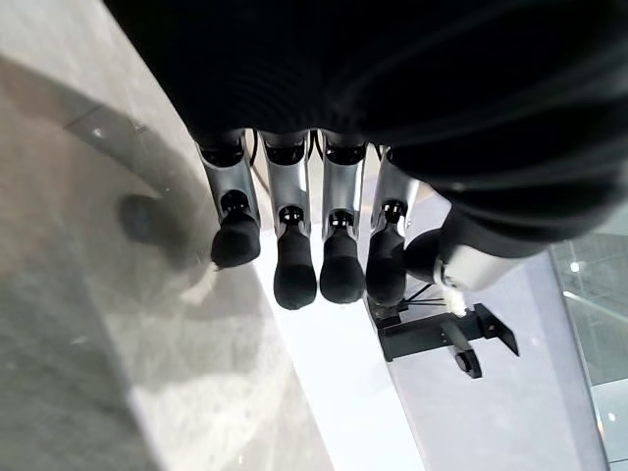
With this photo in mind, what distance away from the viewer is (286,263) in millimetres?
121

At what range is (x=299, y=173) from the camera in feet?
0.413

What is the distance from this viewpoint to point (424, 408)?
601mm

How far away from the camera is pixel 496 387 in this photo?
0.573m

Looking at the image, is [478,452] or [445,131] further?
[478,452]

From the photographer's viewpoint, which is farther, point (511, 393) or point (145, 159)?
point (511, 393)

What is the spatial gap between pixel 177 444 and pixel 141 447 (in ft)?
0.046

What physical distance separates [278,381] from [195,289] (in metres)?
0.080

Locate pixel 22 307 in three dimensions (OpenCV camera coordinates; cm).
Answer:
(-8.7, 1.6, 8.9)

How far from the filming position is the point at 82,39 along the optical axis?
12.2 cm

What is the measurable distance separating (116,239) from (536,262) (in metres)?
0.600

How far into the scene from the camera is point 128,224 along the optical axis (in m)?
0.123

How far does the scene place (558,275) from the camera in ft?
1.718

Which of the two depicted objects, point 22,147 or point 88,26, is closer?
point 22,147

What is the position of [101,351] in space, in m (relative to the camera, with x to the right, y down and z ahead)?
(-0.075, 0.034, 0.105)

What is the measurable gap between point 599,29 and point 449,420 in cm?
69.5

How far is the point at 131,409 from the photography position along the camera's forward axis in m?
0.109

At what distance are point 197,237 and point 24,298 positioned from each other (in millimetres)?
71

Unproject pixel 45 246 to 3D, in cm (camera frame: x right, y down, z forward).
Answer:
(-8.8, -0.2, 9.8)

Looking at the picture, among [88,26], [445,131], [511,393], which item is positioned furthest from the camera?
[511,393]

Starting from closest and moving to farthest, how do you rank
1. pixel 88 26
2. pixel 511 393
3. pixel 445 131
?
pixel 445 131
pixel 88 26
pixel 511 393

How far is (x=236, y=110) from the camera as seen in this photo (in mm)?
74

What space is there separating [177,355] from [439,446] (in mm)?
661
